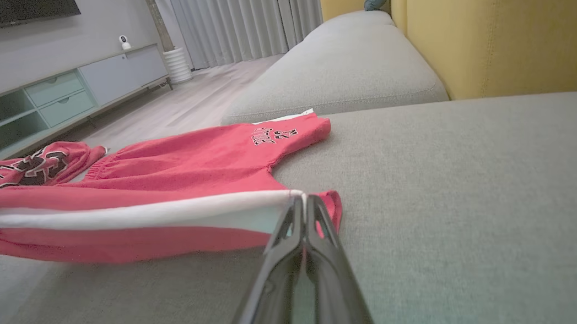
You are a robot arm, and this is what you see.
Of point <502, 250> and point <414, 36>, the camera is closer to point <502, 250>.
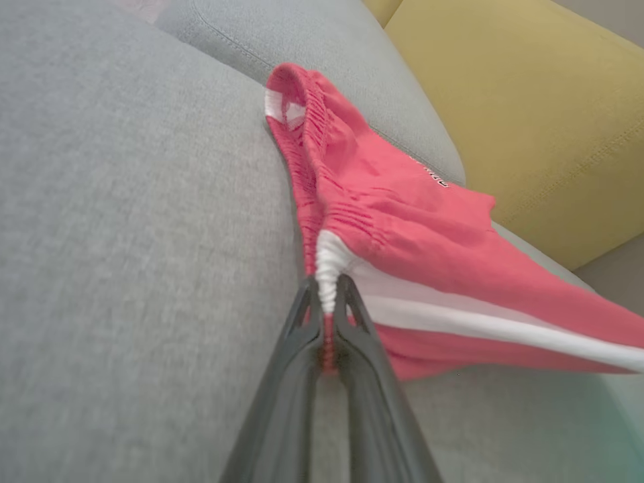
Of the yellow padded backrest at <568, 121> and point <404, 39>, the camera is closer to the yellow padded backrest at <568, 121>.
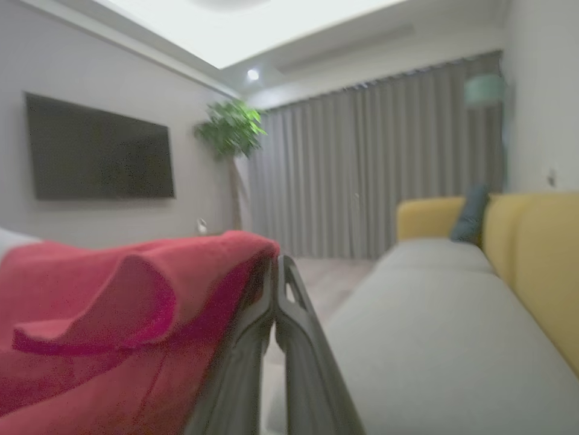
Of the plant at <231, 129> and the TV at <96, 151>, the camera is closer to the TV.
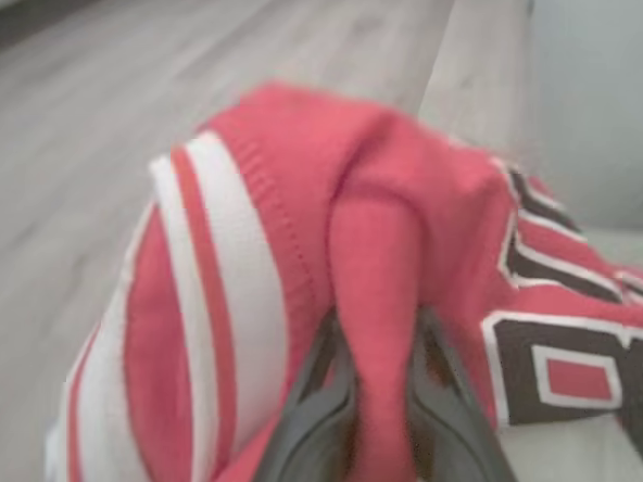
Of point <66, 312> and point <103, 85>, the camera is closer to point <66, 312>.
